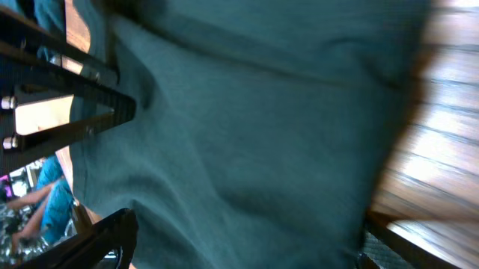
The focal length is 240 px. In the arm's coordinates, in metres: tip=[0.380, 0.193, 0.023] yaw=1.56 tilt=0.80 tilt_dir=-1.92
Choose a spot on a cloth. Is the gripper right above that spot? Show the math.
Cloth: pixel (265, 81)
Where the gripper would land: (274, 201)
Offset right in the picture: about -0.008 m
Offset up in the picture: about 0.055 m
Picture right, in the arm's axes = (cos(yaw), sin(yaw)) = (cos(1.56), sin(1.56)) = (0.011, 1.000)
Picture up, in the arm's axes = (-sin(yaw), cos(yaw)) = (-1.000, 0.011)
Move = offset right * picture right + offset up * picture up = -0.008 * (0.011, 1.000) + 0.055 * (-1.000, 0.011) = (-0.055, -0.007) m
Target = tip + move = (0.380, 0.193) + (-0.055, -0.007) = (0.325, 0.186) m
Length of the move = sqrt((-0.055)^2 + (-0.007)^2) = 0.055 m
Lined up (within 0.02 m)? 0.055 >= 0.02, so no
